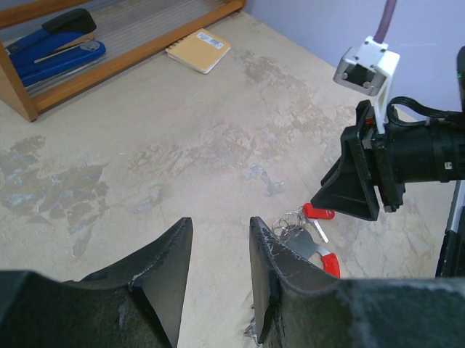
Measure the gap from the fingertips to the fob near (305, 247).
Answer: Roughly 242mm.
